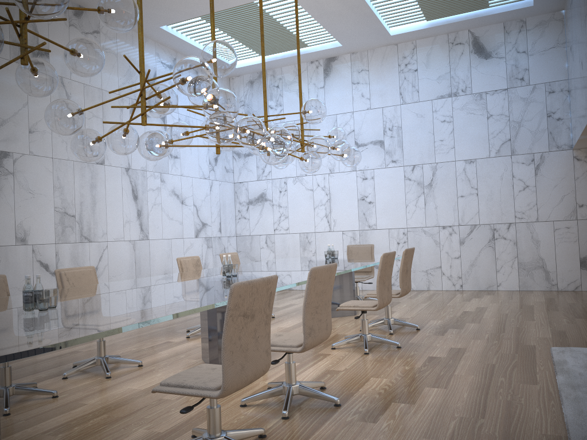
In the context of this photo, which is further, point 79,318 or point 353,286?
point 353,286

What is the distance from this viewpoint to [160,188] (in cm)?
953

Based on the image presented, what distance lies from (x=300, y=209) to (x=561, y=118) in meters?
5.33

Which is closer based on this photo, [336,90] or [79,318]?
[79,318]

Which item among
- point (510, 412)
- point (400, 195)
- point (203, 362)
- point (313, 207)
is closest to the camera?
point (510, 412)

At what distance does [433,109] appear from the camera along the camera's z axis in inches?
394

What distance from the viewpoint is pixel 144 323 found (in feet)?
7.98

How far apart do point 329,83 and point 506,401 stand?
8.55 metres

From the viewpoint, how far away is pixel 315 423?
10.7 ft

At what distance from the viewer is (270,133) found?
16.4ft

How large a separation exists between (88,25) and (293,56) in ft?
13.8

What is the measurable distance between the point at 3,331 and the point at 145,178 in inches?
279

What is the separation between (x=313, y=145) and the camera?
19.5 feet

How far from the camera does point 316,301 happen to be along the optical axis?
3528 millimetres

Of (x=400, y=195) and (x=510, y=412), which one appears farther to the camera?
(x=400, y=195)

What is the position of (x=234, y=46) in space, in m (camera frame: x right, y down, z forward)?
(-1.21, -3.53, 10.36)

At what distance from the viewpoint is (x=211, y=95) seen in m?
3.82

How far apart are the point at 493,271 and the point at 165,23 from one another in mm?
7443

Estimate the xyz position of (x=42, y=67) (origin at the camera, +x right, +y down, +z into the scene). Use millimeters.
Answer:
(-1784, -1080, 3609)

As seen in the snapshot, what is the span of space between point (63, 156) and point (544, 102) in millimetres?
8208

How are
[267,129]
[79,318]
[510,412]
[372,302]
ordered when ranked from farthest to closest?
[267,129] → [372,302] → [510,412] → [79,318]

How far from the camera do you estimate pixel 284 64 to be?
11.2 metres

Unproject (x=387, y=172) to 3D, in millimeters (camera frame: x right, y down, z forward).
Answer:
(1927, -966, 10388)
